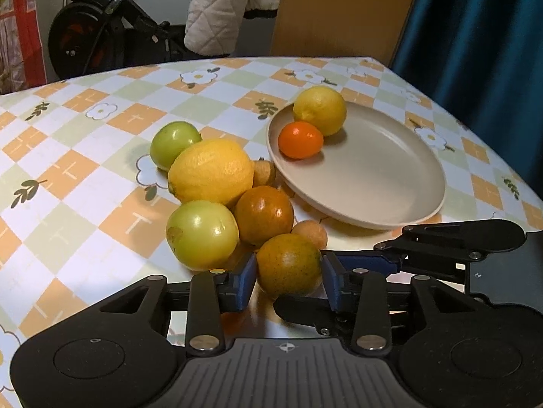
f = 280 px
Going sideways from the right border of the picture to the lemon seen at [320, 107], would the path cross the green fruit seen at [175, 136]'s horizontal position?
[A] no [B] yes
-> A
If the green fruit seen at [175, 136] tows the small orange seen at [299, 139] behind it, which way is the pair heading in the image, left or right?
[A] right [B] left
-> B
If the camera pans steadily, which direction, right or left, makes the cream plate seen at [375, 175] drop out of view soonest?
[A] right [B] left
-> B
